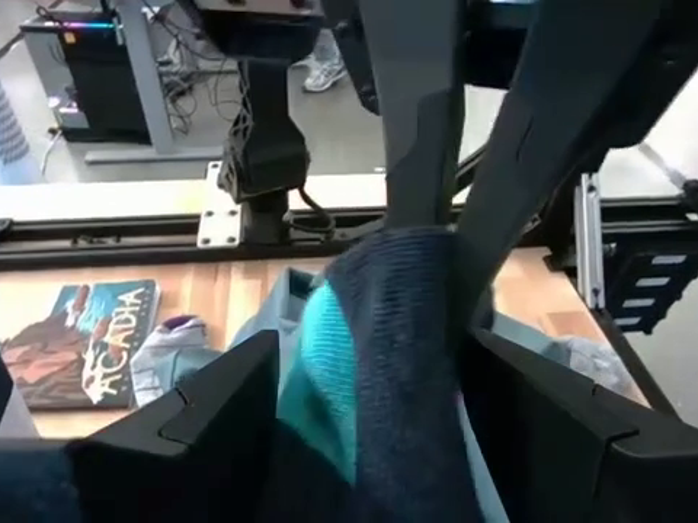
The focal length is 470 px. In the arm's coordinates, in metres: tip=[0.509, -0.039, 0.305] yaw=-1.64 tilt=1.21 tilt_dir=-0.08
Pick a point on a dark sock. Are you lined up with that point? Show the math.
Dark sock: pixel (397, 349)
Spot straight below the gripper: (370, 347)
Error right in the picture: about 0.002 m
Error up in the picture: about -0.017 m
Picture right, in the arm's axes = (cos(yaw), sin(yaw)) = (cos(-1.64), sin(-1.64)) = (-0.069, -0.998)
Picture up, in the arm's axes = (-sin(yaw), cos(yaw)) = (0.998, -0.069)
Move = error right * picture right + error up * picture up = 0.002 * (-0.069, -0.998) + (-0.017) * (0.998, -0.069) = (-0.017, -0.001) m
New position = tip + move = (0.509, -0.039) + (-0.017, -0.001) = (0.492, -0.040) m
Length of the move = sqrt((-0.017)^2 + (-0.001)^2) = 0.017 m
Lined up (within 0.02 m)? 0.017 < 0.02, so yes
